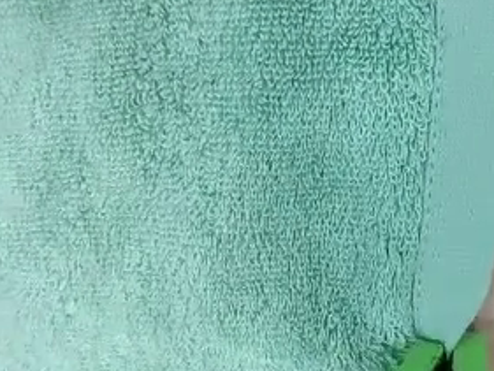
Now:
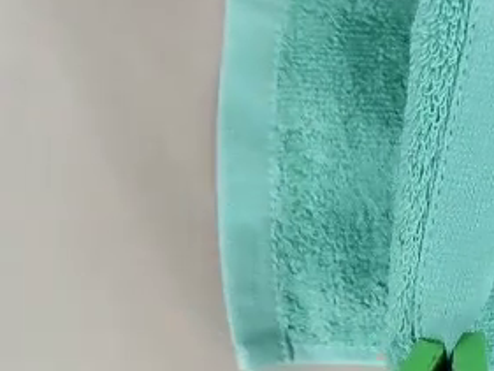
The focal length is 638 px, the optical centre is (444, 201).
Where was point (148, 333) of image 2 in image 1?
out of view
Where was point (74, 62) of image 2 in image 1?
out of view
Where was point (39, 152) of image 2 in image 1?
out of view
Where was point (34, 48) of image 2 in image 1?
out of view
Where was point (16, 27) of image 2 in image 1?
out of view
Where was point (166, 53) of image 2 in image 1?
out of view
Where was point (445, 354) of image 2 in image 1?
on the gripper
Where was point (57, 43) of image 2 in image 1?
out of view
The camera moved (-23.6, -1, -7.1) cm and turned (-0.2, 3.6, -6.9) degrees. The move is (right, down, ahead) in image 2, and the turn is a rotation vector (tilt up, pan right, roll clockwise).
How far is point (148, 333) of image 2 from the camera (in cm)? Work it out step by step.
Match in image 1: out of view, so can't triangulate
Estimated depth: about 19.5 cm
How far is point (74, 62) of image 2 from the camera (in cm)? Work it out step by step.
Match in image 1: out of view, so can't triangulate
Estimated depth: about 17.1 cm
